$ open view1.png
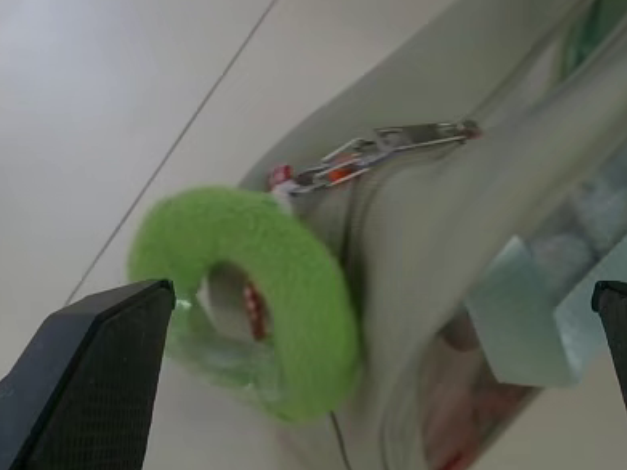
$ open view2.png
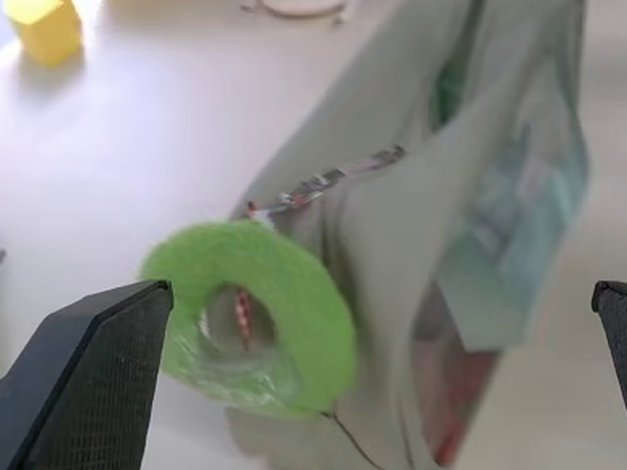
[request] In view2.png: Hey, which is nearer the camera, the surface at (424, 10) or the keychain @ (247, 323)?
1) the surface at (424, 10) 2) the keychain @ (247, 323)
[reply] 2
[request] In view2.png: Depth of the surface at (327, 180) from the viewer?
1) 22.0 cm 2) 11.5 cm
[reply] 1
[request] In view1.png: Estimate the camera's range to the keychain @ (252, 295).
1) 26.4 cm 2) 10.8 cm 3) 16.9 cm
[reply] 3
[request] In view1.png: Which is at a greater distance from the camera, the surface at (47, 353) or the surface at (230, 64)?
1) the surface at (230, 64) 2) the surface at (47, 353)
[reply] 1
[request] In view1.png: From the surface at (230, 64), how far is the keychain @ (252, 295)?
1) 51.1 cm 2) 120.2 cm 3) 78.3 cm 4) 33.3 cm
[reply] 4
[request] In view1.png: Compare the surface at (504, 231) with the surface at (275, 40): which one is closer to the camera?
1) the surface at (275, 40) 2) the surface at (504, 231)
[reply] 2
